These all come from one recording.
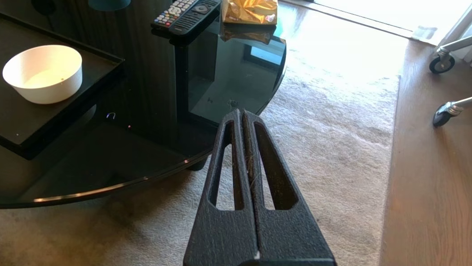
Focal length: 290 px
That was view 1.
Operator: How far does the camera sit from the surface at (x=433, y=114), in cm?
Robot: approx. 127.3 centimetres
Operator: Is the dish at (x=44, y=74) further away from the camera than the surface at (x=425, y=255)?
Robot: no
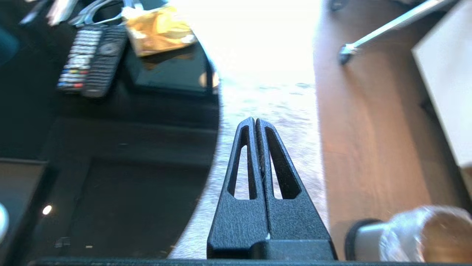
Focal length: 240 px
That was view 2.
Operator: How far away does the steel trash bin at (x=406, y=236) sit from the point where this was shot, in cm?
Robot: approx. 56.5 centimetres
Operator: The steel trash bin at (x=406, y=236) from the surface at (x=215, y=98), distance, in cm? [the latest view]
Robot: approx. 55.8 centimetres
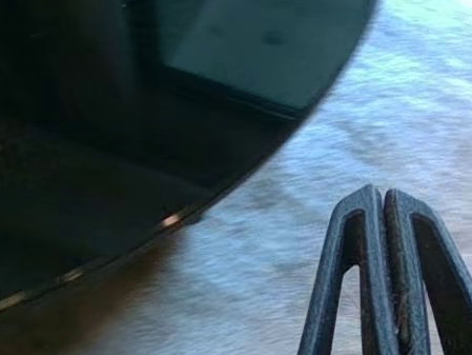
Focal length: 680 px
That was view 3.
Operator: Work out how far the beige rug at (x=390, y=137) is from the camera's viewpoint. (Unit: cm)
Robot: approx. 101.9 centimetres
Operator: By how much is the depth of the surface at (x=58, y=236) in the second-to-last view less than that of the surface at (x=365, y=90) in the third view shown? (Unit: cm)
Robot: 71.1 centimetres
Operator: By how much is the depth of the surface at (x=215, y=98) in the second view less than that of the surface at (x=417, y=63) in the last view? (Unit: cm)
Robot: 60.2 centimetres
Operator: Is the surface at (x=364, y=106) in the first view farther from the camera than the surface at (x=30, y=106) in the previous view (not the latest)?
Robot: yes
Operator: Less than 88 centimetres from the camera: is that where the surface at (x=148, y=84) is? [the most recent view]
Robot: yes
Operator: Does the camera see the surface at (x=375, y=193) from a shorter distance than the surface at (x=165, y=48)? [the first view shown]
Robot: no
